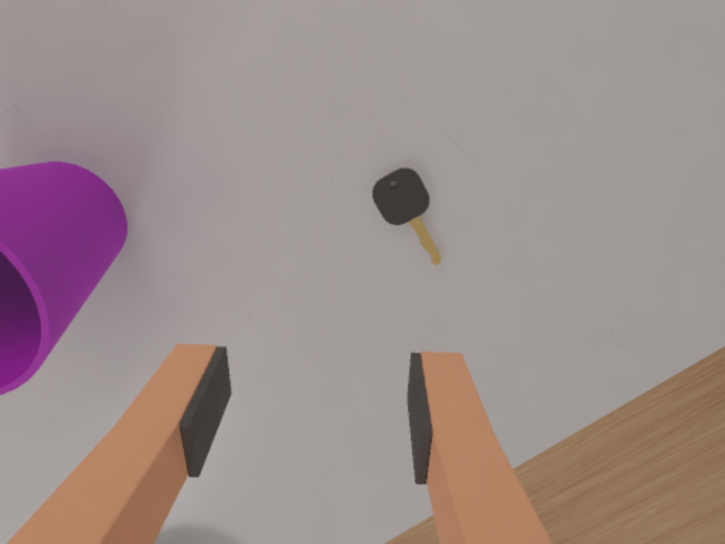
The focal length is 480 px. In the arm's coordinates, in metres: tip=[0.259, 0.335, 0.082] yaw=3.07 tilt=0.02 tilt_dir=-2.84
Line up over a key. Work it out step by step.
Key: at (405, 204)
Where the gripper would land: (341, 196)
Offset right in the image ≈ 0.033 m
Offset up in the image ≈ -0.002 m
Image right, in the arm's axes = (cos(yaw), sin(yaw)) = (cos(3.07), sin(3.07)) = (-0.997, 0.072)
Image up, in the arm's axes = (-sin(yaw), cos(yaw)) = (-0.072, -0.997)
Move = offset right · image right + offset up · image up = 0.033 · (-0.997, 0.072) + (-0.002) · (-0.072, -0.997) = (-0.033, 0.004) m
Goal = tip + move = (0.259, 0.335) + (-0.033, 0.004) = (0.226, 0.339) m
Distance to move = √((-0.033)² + 0.004²) = 0.033 m
Lined up to begin with (within 0.02 m)? 0.033 ≥ 0.02, so no
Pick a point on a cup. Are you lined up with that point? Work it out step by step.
Cup: at (54, 257)
Where the gripper would land: (341, 196)
Offset right in the image ≈ -0.105 m
Offset up in the image ≈ -0.004 m
Image right, in the arm's axes = (cos(yaw), sin(yaw)) = (cos(3.07), sin(3.07)) = (-0.997, 0.072)
Image up, in the arm's axes = (-sin(yaw), cos(yaw)) = (-0.072, -0.997)
Move = offset right · image right + offset up · image up = -0.105 · (-0.997, 0.072) + (-0.004) · (-0.072, -0.997) = (0.105, -0.004) m
Goal = tip + move = (0.259, 0.335) + (0.105, -0.004) = (0.364, 0.331) m
Distance to move = √(0.105² + (-0.004)²) = 0.105 m
Lined up (within 0.02 m)? 0.105 ≥ 0.02, so no
